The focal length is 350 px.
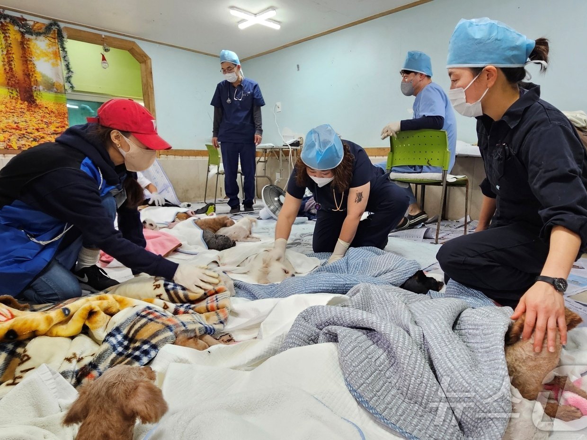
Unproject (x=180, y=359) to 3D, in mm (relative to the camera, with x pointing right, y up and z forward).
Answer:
(-258, -317, 789)

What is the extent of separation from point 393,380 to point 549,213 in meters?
0.47

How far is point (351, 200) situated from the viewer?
1.67m

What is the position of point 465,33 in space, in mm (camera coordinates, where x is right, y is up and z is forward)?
(468, 509, 962)

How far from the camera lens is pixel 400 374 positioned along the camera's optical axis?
2.10 ft

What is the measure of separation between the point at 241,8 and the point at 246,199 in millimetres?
2106

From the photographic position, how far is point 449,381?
2.01ft

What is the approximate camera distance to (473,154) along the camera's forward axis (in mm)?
2913

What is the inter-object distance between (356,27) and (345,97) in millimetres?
804

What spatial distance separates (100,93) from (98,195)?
518cm

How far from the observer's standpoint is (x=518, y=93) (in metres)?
0.99

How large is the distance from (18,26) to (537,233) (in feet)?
17.0

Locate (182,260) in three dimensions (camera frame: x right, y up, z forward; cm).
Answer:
(-60, -22, 186)

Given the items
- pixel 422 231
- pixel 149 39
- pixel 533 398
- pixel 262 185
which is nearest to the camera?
pixel 533 398

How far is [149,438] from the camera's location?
0.53 meters

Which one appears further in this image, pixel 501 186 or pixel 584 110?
pixel 584 110

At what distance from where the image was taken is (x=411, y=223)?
284 cm

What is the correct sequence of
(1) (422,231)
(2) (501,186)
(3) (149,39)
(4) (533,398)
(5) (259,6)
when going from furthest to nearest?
(3) (149,39) > (5) (259,6) > (1) (422,231) > (2) (501,186) > (4) (533,398)

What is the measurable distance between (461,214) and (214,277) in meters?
2.92

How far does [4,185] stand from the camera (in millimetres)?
1056

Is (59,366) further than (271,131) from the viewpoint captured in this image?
No

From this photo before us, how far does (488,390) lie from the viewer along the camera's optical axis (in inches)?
22.9

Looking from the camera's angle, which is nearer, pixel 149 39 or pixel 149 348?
pixel 149 348
